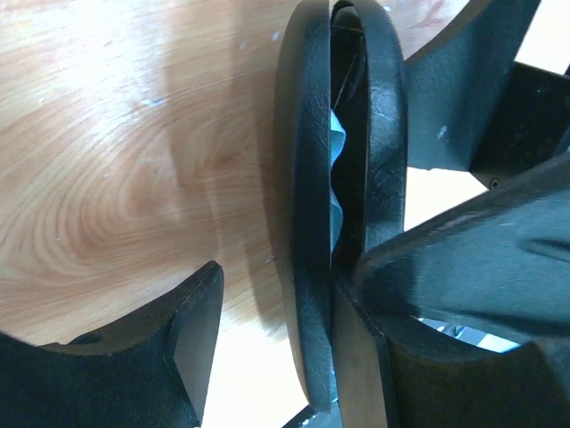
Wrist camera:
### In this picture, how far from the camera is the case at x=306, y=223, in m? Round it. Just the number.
0.11

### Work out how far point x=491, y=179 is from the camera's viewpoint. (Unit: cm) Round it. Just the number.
17

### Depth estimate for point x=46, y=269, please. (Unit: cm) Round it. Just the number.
11

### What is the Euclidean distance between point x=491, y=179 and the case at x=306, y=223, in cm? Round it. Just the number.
10

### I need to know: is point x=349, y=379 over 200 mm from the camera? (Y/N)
N.

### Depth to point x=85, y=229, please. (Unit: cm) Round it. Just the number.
12

